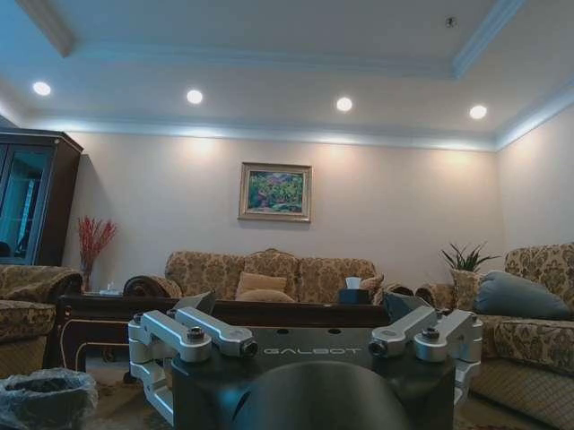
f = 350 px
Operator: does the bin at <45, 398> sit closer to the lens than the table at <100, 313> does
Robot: Yes.
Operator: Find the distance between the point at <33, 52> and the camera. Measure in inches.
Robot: Close to 117.4 in.
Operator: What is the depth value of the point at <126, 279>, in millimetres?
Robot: Looks like 3453 mm.
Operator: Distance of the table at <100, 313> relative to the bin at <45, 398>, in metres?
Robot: Straight line: 0.595 m.
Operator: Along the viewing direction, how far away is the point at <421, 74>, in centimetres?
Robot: It's 309.4 cm away.
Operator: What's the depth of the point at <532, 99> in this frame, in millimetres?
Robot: 3424 mm or so.
